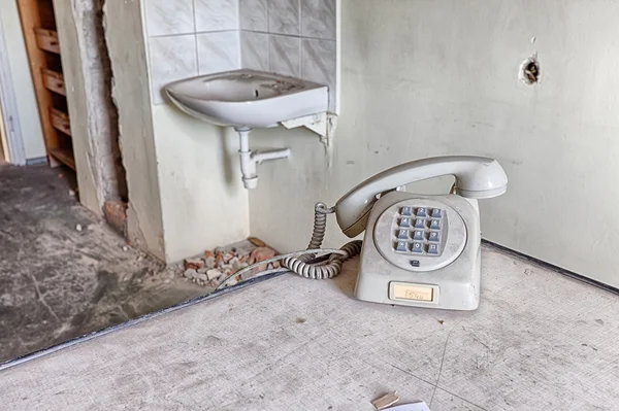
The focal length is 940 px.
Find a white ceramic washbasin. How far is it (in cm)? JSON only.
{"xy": [248, 99], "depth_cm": 306.7}
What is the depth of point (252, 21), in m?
3.216
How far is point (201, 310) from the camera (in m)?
1.763
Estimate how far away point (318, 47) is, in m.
2.925
